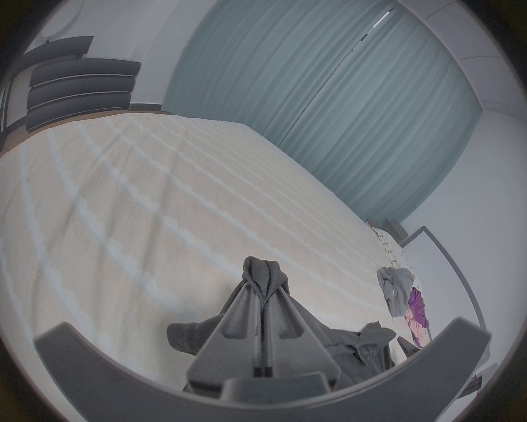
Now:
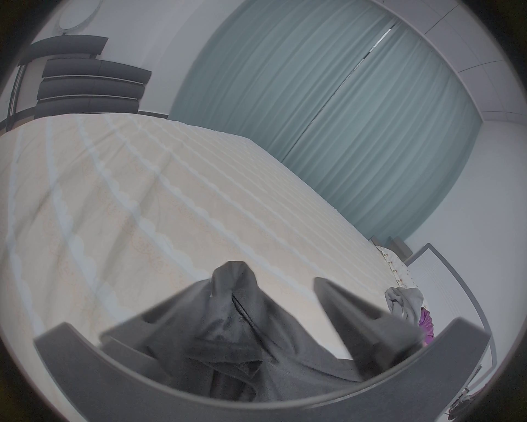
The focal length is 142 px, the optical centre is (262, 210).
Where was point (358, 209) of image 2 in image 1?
[355, 191]
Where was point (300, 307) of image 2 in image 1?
[297, 280]
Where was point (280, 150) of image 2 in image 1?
[277, 133]
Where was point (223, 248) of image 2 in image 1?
[232, 235]
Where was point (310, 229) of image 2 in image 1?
[306, 213]
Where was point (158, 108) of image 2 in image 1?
[151, 99]
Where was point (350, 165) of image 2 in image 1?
[346, 148]
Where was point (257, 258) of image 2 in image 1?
[260, 241]
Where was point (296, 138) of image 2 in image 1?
[293, 122]
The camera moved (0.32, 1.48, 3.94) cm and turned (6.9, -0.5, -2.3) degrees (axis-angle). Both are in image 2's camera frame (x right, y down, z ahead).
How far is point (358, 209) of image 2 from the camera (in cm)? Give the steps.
In image 1: (355, 191)
Lens distortion: too large to triangulate
Depth ≈ 128.7 cm
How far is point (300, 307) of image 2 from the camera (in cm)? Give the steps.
In image 1: (297, 280)
Lens distortion: too large to triangulate
Depth ≈ 17.4 cm
